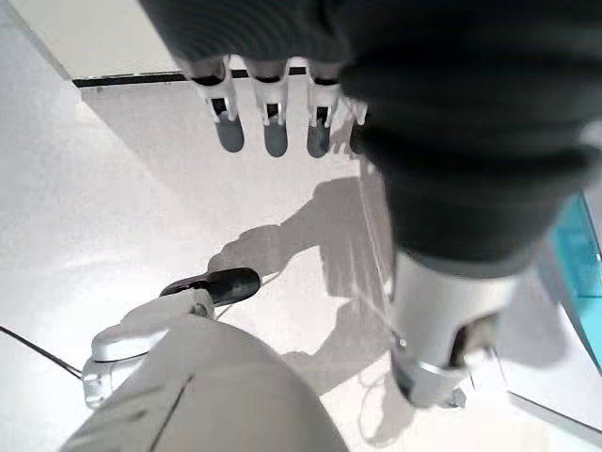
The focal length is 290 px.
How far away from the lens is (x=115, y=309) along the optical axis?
0.54 meters

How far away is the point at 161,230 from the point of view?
56.6 centimetres

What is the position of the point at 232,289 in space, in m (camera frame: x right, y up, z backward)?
(-0.122, -0.076, -0.547)

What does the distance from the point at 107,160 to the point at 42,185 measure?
0.12 m

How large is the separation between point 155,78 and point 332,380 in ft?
2.25

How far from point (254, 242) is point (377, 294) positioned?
279 millimetres

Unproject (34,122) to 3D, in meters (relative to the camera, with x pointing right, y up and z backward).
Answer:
(-0.496, 0.239, -0.550)

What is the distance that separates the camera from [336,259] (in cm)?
60.6

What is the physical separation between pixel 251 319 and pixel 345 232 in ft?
0.88

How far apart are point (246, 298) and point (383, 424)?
0.36m

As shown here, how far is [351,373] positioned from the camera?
570 millimetres

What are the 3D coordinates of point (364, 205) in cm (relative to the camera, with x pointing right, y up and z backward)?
(14.8, 9.7, -63.5)

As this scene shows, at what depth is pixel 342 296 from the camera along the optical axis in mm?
595

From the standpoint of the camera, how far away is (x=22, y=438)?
1.572 ft

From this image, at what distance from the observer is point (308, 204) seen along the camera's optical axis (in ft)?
2.03

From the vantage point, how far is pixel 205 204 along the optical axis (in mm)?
588

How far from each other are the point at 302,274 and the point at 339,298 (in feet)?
0.30

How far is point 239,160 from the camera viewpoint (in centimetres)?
61.4
